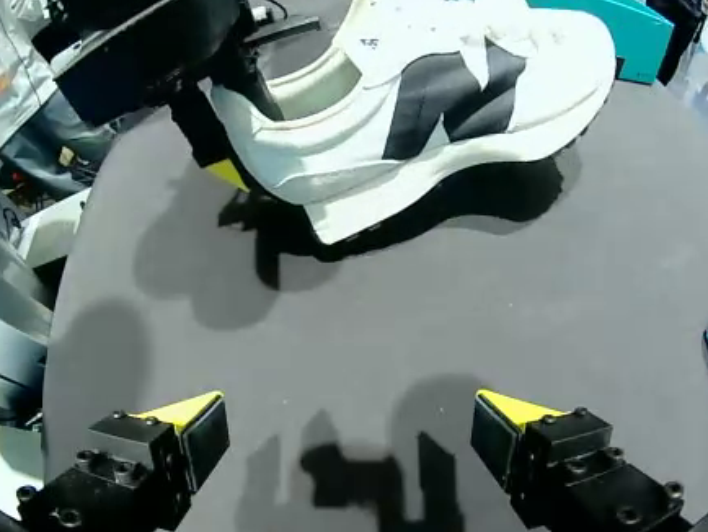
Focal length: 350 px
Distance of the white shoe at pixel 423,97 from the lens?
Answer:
About 18.0 cm.
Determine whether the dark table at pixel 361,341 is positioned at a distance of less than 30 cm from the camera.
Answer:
Yes.
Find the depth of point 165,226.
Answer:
About 29.6 cm.
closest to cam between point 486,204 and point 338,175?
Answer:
Point 338,175.
